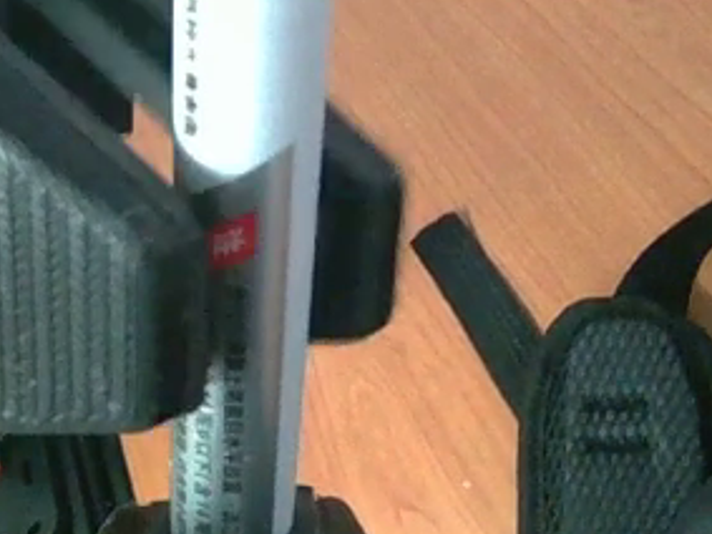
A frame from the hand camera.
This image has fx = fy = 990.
What's the depth of the point at [215, 429] in this frame, in cm? Answer in JSON. Answer: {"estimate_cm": 7.7}
Next: the point at [579, 293] or the point at [23, 157], which is closer to the camera? Answer in JSON. Answer: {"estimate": "point at [23, 157]"}
Tell which is farther away: the point at [74, 384] or the point at [333, 515]. Answer in JSON. Answer: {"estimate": "point at [333, 515]"}
I'm trying to figure out if the point at [295, 69] or the point at [94, 442] is closer to the camera. Which? Answer in JSON. Answer: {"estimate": "point at [295, 69]"}
Measure how far the point at [23, 157] and the point at [74, 384] are from each other. (in cm) Answer in JSON. Answer: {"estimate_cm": 1.6}
